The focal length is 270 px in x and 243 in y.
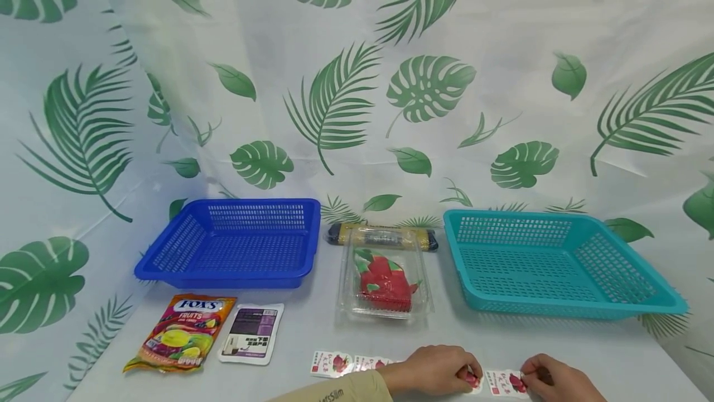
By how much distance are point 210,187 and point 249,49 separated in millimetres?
409

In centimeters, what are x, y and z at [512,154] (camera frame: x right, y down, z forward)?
(34.7, -10.9, 56.3)

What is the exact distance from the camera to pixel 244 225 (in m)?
0.75

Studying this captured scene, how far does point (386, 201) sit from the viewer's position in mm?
685

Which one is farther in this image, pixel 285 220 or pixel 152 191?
pixel 285 220

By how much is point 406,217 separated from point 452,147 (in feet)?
0.80

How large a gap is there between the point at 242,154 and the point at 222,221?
9.60 inches

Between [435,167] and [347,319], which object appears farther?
[435,167]

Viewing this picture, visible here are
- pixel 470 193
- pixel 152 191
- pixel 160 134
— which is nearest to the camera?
pixel 160 134

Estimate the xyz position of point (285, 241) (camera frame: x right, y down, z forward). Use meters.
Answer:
(-0.162, 0.120, 0.721)

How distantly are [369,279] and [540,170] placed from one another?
45.7 cm

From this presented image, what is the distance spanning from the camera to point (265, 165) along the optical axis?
2.123 ft

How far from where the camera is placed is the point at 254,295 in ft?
1.90

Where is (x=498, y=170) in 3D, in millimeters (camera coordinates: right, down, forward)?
(333, -75, 590)

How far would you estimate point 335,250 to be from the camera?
2.247 ft

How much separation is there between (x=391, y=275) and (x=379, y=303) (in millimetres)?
59

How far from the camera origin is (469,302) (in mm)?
558

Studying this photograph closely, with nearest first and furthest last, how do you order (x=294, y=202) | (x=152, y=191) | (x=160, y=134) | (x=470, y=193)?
(x=160, y=134) → (x=152, y=191) → (x=470, y=193) → (x=294, y=202)

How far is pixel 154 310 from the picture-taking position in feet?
1.88

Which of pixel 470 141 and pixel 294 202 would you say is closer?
pixel 470 141

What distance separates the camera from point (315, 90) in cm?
49.1

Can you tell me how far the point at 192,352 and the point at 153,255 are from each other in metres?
0.23

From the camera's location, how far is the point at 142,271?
1.715 ft
